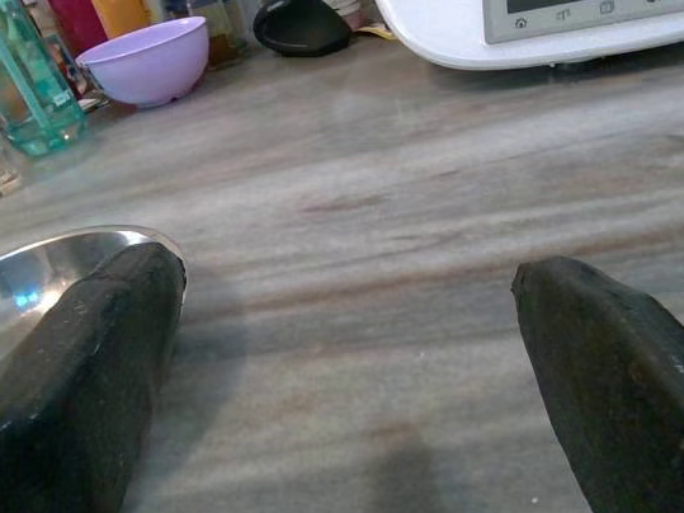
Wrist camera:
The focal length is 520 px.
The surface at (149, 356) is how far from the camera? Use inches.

It's roughly 3.1 in from the lens.

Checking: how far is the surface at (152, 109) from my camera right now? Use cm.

That's 51.6 cm.

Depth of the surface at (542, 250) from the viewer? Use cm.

Roughly 19.7 cm.

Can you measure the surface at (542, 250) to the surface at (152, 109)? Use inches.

17.4 in or so.

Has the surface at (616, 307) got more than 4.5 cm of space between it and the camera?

Yes.

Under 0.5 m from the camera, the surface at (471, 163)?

Yes.

